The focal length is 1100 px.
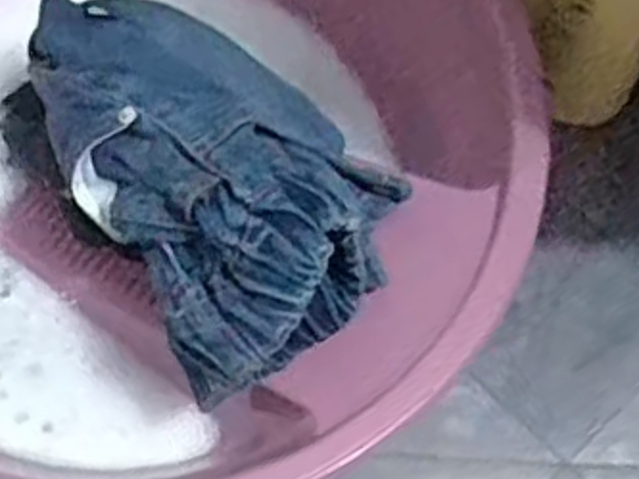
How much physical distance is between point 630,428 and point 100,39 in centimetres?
42.7

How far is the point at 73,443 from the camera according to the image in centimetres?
65.0

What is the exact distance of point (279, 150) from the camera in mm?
573

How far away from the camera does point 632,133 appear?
814mm

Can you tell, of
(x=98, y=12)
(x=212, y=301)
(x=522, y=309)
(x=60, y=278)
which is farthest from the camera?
(x=522, y=309)

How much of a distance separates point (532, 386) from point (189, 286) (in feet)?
0.97

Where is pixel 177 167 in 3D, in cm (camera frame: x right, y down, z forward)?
(-7.2, -3.7, 55.4)

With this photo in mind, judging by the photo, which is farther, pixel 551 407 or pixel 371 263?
pixel 551 407

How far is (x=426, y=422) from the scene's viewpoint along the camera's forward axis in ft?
2.39

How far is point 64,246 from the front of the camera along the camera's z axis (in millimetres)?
702

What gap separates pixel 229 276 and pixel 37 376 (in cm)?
18.9

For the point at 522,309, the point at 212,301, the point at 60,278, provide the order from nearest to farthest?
the point at 212,301 < the point at 60,278 < the point at 522,309

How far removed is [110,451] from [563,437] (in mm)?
298

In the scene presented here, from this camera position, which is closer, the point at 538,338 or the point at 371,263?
the point at 371,263

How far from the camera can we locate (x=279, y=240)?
0.53 metres

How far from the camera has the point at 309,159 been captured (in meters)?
0.58

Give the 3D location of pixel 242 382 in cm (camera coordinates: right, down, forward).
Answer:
(-3.8, 7.2, 55.0)

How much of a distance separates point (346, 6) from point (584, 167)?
0.657ft

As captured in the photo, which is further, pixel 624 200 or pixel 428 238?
pixel 624 200

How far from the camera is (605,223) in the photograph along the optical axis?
793mm

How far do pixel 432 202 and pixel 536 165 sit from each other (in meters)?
0.07

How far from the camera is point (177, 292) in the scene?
55.1 centimetres

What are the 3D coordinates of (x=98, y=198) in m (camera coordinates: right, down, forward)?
(-0.117, -0.022, 0.579)
